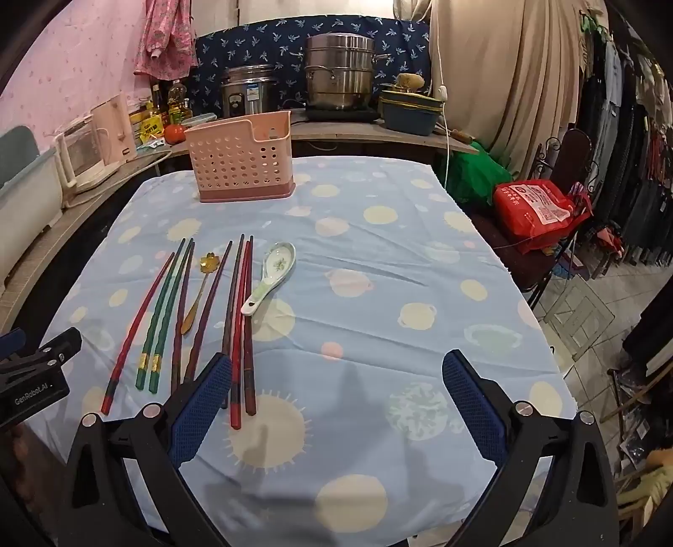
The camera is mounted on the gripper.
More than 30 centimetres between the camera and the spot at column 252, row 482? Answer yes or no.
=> no
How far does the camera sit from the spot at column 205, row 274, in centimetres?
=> The depth is 29.0 centimetres.
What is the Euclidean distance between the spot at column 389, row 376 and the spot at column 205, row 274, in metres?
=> Looks like 0.240 metres.
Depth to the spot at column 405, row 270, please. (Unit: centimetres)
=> The spot at column 405, row 270 sits about 29.7 centimetres away.
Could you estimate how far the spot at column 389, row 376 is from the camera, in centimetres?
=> I'd estimate 20.5 centimetres.
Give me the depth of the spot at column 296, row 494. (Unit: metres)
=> Approximately 0.135 metres.
